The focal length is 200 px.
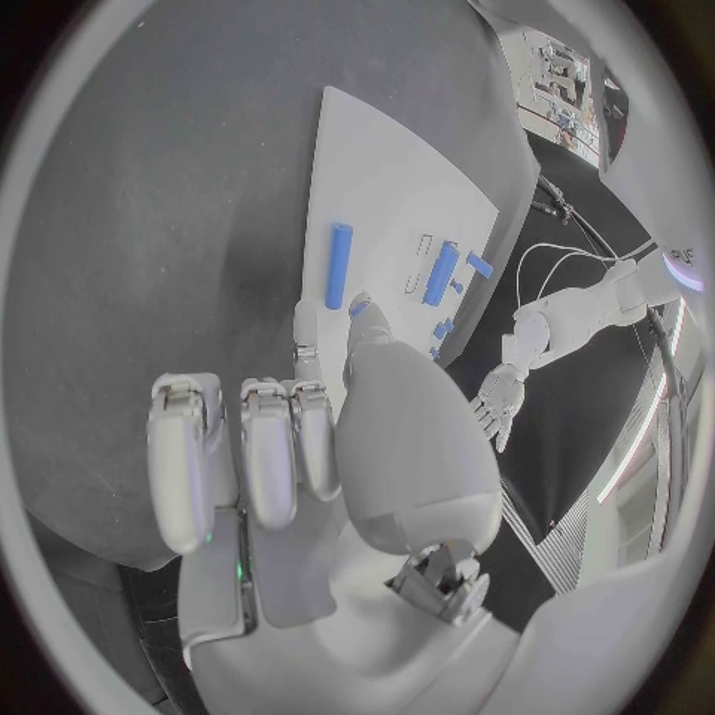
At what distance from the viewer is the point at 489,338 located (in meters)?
0.81

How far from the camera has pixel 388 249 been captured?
173 millimetres

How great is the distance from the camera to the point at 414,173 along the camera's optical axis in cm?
14.4

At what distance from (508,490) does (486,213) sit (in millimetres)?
1192

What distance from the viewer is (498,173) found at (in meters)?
0.23

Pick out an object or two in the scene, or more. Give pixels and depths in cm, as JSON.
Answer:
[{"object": "bar", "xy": [338, 265], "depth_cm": 13.2}]

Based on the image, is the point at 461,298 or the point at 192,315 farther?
the point at 461,298

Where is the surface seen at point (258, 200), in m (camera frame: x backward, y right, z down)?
(-0.092, -0.051, -0.069)

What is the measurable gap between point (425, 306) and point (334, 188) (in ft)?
0.71

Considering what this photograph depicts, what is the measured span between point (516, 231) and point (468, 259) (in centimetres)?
44.2

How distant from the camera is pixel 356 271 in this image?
0.545 feet

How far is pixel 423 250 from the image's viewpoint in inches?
8.02

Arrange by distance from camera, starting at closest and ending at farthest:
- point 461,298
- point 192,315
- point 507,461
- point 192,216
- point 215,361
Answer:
1. point 192,216
2. point 192,315
3. point 215,361
4. point 461,298
5. point 507,461

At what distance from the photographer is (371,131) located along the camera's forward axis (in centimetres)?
10.3

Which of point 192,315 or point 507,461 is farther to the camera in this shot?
point 507,461

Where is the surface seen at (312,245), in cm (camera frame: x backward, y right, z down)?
(-12.6, -2.7, -6.0)

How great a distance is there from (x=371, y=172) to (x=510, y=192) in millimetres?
416

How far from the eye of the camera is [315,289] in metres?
0.15
